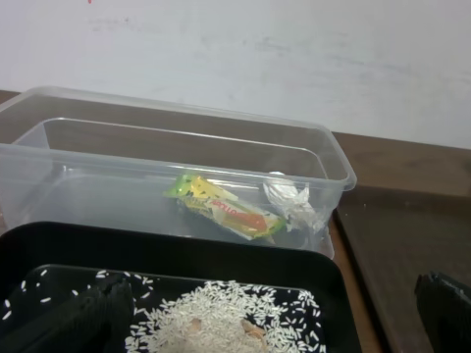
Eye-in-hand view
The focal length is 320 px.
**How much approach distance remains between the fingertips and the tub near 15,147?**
0.142m.

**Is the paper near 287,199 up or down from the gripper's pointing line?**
Down.

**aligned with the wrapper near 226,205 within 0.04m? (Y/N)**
N.

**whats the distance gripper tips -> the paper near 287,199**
0.182m.

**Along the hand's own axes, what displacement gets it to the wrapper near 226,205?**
0.039m to the left, then 0.071m down, then 0.166m forward.

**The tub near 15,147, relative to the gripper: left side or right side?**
Left.

